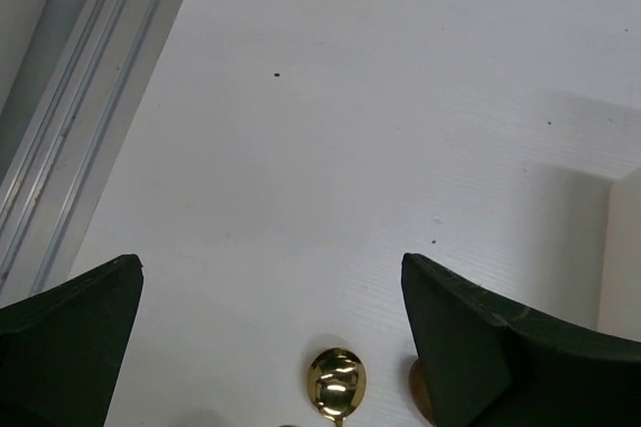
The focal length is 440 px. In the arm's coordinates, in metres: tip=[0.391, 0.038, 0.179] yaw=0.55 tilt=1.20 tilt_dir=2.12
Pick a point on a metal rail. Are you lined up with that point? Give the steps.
Metal rail: at (68, 131)
Spot straight below the gripper: (277, 310)
Gap right in the image ≈ -0.174 m
Gap up in the image ≈ 0.147 m
Image right, in the arm's axes = (cos(yaw), sin(yaw)) = (cos(0.55), sin(0.55)) = (0.853, 0.523)
Image up, in the arm's axes = (-sin(yaw), cos(yaw)) = (-0.523, 0.853)
Move = gap right × image right + gap up × image up = -0.174 × (0.853, 0.523) + 0.147 × (-0.523, 0.853) = (-0.225, 0.034) m
Target = tip + move = (0.391, 0.038) + (-0.225, 0.034) = (0.166, 0.072) m
Distance to move = √((-0.225)² + 0.034²) = 0.228 m
Lined up (within 0.02 m)? 0.228 ≥ 0.02, so no
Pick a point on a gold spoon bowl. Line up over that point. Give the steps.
Gold spoon bowl: at (336, 378)
Spot straight below the gripper: (277, 310)
Gap right in the image ≈ 0.037 m
Gap up in the image ≈ -0.044 m
Image right, in the arm's axes = (cos(yaw), sin(yaw)) = (cos(0.55), sin(0.55)) = (0.853, 0.523)
Image up, in the arm's axes = (-sin(yaw), cos(yaw)) = (-0.523, 0.853)
Move = gap right × image right + gap up × image up = 0.037 × (0.853, 0.523) + (-0.044) × (-0.523, 0.853) = (0.055, -0.018) m
Target = tip + move = (0.391, 0.038) + (0.055, -0.018) = (0.446, 0.020) m
Distance to move = √(0.055² + (-0.018)²) = 0.058 m
Already lined up (within 0.02 m)? 0.058 ≥ 0.02, so no
